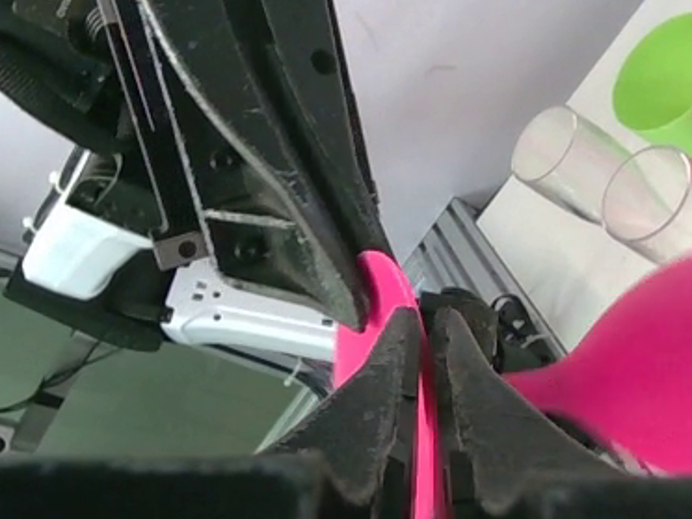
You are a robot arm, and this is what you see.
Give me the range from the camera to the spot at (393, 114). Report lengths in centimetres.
Roughly 82.3cm.
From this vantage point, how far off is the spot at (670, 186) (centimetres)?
Roughly 34.2cm.
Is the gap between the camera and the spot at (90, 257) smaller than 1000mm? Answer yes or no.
Yes.
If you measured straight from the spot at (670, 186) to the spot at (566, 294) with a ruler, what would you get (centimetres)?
Roughly 32.9cm.
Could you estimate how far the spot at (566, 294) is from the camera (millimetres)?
Roughly 661mm.
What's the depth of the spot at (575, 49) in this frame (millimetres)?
Roughly 817mm.
